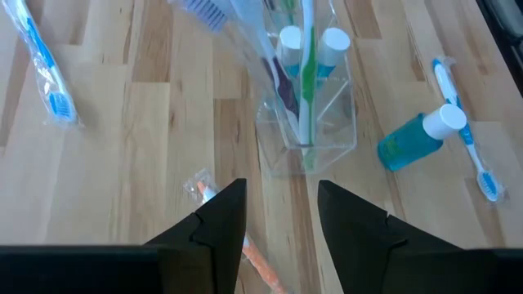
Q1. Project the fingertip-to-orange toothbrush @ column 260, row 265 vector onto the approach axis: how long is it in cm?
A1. 8.4

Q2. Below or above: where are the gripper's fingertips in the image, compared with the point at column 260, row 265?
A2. above

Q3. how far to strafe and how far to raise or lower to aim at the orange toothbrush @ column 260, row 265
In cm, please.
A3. left: 1.3 and down: 11.7

